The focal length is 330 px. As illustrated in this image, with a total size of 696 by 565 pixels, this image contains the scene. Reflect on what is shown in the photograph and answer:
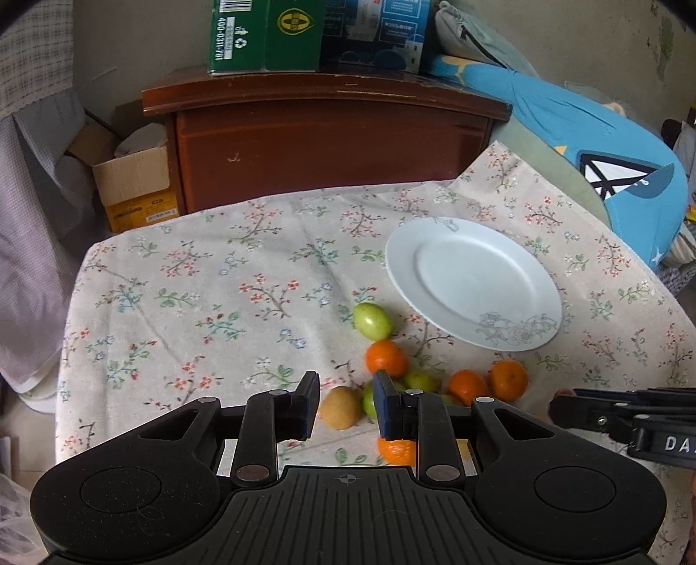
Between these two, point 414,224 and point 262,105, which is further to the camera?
point 414,224

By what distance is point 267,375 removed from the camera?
229 millimetres

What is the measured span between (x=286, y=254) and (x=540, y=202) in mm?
346

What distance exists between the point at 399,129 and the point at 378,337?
285 mm

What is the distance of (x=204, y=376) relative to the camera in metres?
0.219

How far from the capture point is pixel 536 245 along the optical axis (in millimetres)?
399

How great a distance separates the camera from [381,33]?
17.24 inches

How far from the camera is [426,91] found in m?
0.333

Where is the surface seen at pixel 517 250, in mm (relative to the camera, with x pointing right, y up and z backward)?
(213, 62, -367)

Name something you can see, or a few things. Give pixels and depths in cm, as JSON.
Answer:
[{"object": "blue cushion", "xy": [587, 139], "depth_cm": 29.4}, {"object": "green carton", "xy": [265, 34], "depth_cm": 23.2}, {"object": "brown wooden cabinet", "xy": [330, 144], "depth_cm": 36.2}, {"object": "open cardboard box", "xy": [134, 183], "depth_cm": 38.8}, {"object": "plate", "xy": [471, 283], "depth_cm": 32.4}, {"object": "brown kiwi-like fruit", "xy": [342, 409], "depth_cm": 19.7}]

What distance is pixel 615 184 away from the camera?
276 millimetres

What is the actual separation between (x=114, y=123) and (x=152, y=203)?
1.041 ft

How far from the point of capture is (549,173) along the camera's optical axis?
1.211ft

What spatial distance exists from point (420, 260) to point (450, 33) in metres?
0.444

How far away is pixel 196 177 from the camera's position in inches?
12.74

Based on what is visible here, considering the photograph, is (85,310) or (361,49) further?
(361,49)

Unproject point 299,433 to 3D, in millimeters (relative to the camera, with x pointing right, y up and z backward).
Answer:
(-17, -46, -104)

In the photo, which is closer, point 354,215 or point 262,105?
point 262,105
